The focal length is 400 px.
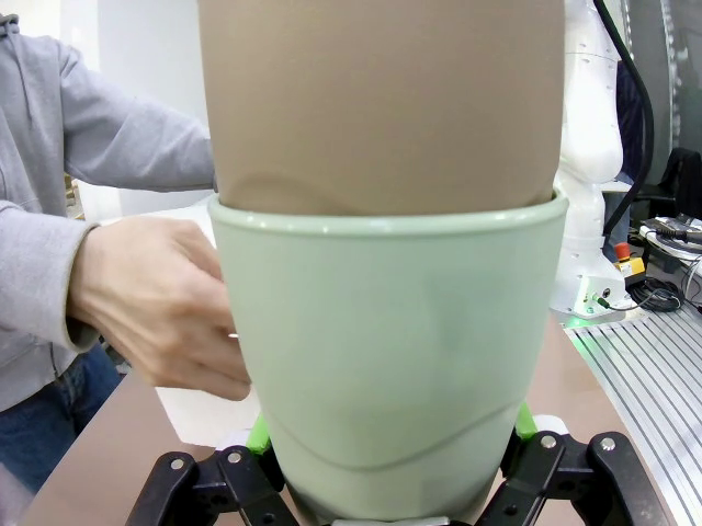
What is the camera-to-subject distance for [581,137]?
610 mm

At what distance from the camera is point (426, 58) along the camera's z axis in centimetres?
4.6

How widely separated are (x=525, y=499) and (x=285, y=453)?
5.5cm

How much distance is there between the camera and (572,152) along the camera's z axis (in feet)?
2.120

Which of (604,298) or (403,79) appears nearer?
(403,79)

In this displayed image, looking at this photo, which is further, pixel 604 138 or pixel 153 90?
pixel 153 90

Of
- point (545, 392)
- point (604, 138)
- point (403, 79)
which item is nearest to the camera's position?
point (403, 79)

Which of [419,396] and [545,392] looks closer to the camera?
[419,396]

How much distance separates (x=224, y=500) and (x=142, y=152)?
58.5 cm

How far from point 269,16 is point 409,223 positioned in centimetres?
3.5

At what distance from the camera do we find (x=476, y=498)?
90mm

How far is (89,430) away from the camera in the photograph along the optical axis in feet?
1.240

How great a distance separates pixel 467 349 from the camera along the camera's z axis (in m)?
0.064

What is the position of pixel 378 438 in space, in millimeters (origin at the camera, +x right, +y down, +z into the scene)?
(5, 32, 72)

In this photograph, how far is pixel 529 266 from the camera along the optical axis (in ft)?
0.201

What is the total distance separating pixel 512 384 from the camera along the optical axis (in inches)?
2.92

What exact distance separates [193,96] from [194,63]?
275 mm

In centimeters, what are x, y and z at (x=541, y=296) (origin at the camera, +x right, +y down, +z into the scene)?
(3.5, 0.5, 6.8)

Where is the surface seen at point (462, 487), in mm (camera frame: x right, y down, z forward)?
(26, 51, 82)

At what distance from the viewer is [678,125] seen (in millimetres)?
2650

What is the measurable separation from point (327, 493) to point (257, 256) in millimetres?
60

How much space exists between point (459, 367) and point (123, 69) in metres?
2.329

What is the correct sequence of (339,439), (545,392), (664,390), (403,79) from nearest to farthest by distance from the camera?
(403,79) → (339,439) → (545,392) → (664,390)
